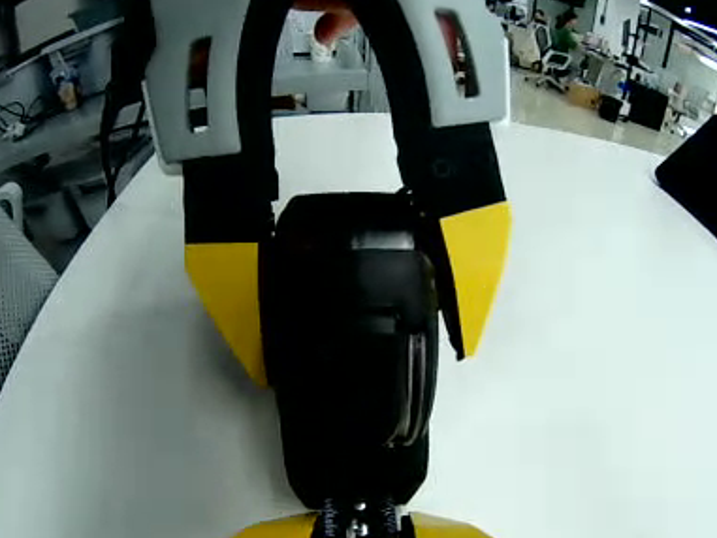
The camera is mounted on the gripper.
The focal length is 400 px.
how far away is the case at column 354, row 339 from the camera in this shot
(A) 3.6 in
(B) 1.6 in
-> A
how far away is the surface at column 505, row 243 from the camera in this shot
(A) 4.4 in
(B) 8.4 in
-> A
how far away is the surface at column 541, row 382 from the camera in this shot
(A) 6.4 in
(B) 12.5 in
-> A
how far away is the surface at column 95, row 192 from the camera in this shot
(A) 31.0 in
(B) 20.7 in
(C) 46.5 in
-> C
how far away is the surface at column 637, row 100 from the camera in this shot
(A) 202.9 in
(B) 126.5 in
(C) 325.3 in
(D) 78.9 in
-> B
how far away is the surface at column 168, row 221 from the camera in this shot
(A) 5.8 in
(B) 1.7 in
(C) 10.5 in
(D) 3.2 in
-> C
